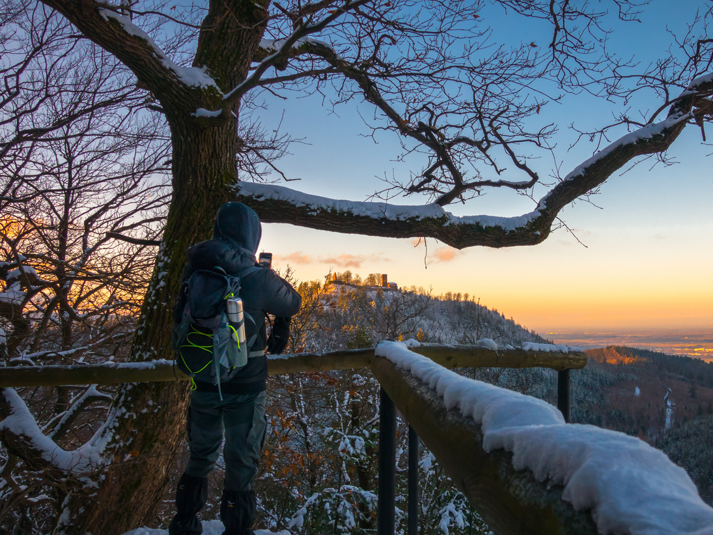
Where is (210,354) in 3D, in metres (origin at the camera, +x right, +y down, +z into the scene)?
(-0.71, 0.44, 2.49)

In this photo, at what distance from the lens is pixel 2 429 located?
149 inches

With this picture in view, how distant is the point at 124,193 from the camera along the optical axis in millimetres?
6025

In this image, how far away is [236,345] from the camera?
240cm

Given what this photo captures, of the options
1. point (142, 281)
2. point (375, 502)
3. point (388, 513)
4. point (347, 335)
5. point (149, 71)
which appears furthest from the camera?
point (347, 335)

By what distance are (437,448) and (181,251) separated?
3.22 m

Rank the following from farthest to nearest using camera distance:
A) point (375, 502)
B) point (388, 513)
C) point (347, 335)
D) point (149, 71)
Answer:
point (347, 335), point (375, 502), point (149, 71), point (388, 513)

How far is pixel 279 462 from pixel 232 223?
10.2 metres

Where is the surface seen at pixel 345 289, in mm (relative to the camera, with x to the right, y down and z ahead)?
(-224, 566, 12481)

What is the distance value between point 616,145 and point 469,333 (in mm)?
11859

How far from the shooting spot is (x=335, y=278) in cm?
1224

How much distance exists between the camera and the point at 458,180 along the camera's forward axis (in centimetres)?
537

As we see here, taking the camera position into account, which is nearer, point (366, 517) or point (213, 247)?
point (213, 247)

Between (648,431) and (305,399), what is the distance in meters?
20.6

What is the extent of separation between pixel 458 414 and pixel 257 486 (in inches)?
523

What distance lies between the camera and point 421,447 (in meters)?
11.5

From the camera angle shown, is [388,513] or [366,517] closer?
[388,513]

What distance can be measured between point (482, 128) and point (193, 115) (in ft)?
9.94

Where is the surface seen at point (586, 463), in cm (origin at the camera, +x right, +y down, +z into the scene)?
(24, 21, 47)

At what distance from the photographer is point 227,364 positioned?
7.89 ft

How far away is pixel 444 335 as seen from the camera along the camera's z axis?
2339 cm

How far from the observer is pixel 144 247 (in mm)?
5959

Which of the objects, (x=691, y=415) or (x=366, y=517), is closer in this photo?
(x=366, y=517)
